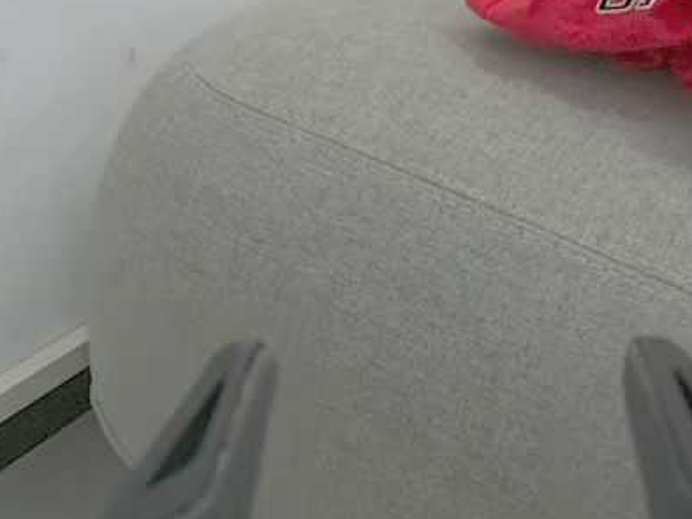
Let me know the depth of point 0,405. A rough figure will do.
58 cm
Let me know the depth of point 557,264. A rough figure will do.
32 cm
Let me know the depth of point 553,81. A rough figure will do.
37 cm
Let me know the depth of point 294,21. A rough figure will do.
42 cm
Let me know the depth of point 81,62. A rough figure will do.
54 cm
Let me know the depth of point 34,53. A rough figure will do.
51 cm
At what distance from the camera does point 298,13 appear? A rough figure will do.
42 cm
